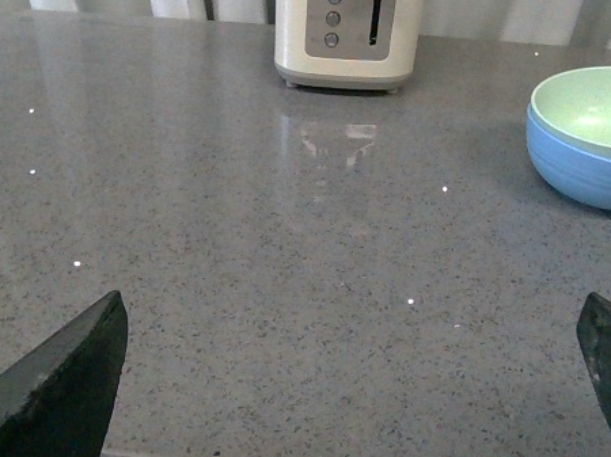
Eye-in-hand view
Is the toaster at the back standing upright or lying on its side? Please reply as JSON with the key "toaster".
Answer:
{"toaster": "upright"}
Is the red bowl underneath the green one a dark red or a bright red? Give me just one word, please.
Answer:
Blue
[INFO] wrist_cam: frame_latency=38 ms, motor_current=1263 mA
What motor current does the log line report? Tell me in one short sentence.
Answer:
The log reports a motor current of 1263 mA.
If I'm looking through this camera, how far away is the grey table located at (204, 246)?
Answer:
14.3 inches.
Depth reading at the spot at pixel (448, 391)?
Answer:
10.8 inches.
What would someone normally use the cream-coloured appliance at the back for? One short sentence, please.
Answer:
It is normally used for toasting slices of bread.
